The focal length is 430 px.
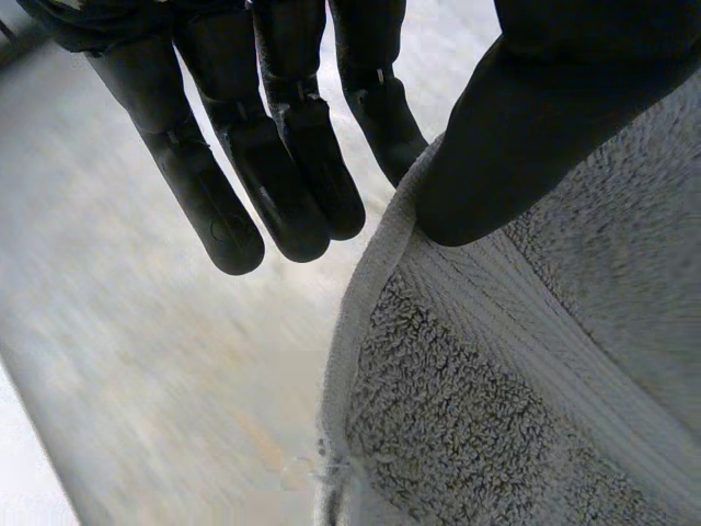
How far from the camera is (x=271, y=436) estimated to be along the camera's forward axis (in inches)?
20.77

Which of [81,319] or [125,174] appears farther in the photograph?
[125,174]

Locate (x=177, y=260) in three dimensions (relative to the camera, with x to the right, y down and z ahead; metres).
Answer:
(-0.280, -0.010, 0.693)

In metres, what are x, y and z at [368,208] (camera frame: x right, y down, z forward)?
(0.026, -0.089, 0.659)

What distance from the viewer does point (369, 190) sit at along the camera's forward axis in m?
0.675

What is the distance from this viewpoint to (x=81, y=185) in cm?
83.3

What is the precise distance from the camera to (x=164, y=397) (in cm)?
58.4

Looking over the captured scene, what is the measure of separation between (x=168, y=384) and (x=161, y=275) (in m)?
0.182

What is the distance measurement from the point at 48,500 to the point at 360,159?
64.1 centimetres

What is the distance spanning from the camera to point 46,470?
563 millimetres

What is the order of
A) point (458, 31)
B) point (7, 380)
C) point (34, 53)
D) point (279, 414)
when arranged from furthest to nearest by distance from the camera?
point (34, 53), point (458, 31), point (7, 380), point (279, 414)

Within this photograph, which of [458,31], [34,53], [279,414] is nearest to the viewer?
[279,414]

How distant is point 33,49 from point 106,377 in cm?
100.9

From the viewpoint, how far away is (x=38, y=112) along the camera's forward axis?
991 mm

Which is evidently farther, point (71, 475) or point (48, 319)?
point (48, 319)

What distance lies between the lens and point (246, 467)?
1.695 feet

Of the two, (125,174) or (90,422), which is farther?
(125,174)

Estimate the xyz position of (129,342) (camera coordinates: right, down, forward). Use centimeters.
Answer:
(-33.1, 11.3, 63.8)

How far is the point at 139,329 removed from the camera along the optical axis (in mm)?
646

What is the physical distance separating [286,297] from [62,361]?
0.362 meters

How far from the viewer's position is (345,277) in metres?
0.610

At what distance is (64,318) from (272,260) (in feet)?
1.173

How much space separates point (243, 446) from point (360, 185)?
0.411m
